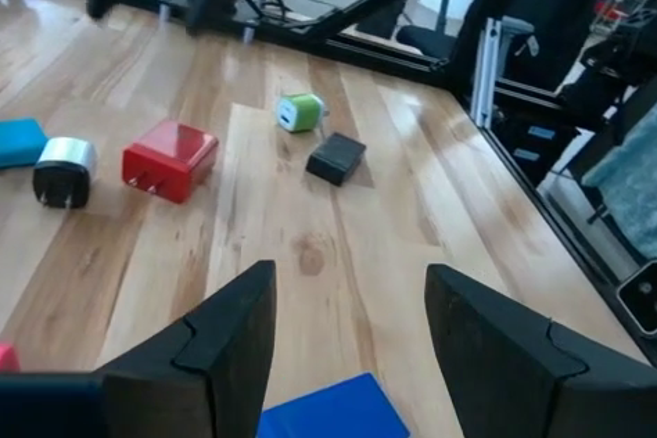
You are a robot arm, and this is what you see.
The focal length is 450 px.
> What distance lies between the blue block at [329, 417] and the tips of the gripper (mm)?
About 117 mm
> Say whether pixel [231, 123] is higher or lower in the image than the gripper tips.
Higher
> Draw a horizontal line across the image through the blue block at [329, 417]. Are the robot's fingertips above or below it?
Above
